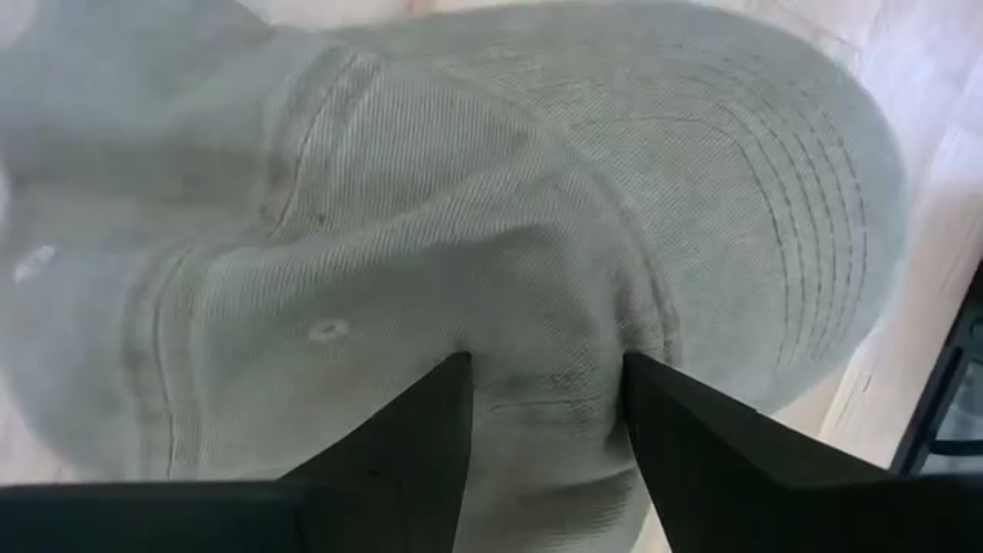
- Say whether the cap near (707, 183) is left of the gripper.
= no
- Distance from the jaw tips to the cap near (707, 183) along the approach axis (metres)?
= 0.021
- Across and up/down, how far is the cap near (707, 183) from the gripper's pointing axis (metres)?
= 0.040 right; 0.037 up
